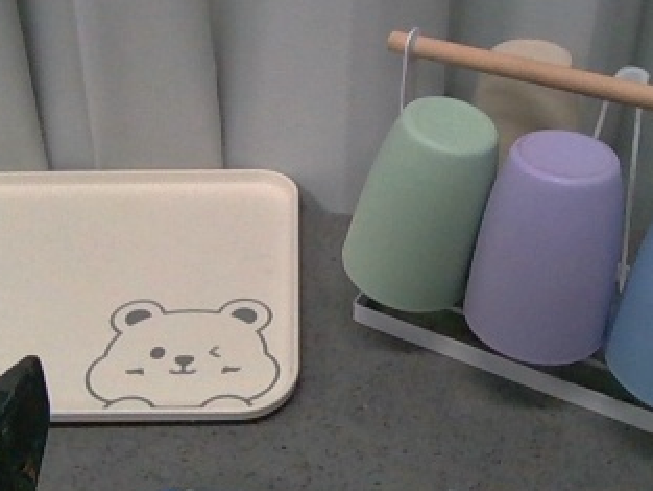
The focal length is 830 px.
Given pixel (x=376, y=243) and pixel (x=7, y=186), the farther one from the lens is pixel (x=7, y=186).
Pixel (x=30, y=460) appears at a camera distance of 9.5 cm.
Pixel (x=599, y=218) appears at a camera distance of 39.9 cm.
In camera coordinates, pixel (x=378, y=368) has a depth of 51.6 cm.
The real-world distance between pixel (x=30, y=460) and pixel (x=7, y=186) is approximately 62.9 cm.
The estimated distance from pixel (x=376, y=243) to pixel (x=599, y=218) is 12.2 cm.
The estimated distance from pixel (x=378, y=368) to pixel (x=641, y=301) is 16.9 cm.
